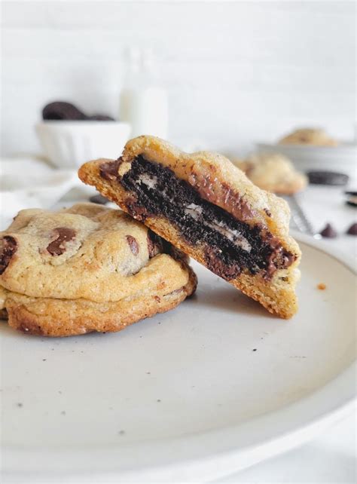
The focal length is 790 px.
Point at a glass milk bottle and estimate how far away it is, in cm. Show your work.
Position in the image: (144, 96)
Endpoints: (137, 49), (150, 134)
Size in the image = √((150 − 137)² + (134 − 49)²) = 86 px
True size ≈ 11.1 cm
Depth = focal length × true size / size in the image = 790 × 11.1 / 86 = 102.0 cm
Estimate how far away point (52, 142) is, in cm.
82.6
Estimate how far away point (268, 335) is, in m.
0.49
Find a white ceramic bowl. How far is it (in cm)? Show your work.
Position in the image: (81, 140)
Endpoints: (40, 142), (128, 138)
Size in the image = √((128 − 40)² + (142 − 138)²) = 88 px
True size ≈ 9.2 cm
Depth = focal length × true size / size in the image = 790 × 9.2 / 88 = 82.6 cm
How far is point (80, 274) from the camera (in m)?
0.48
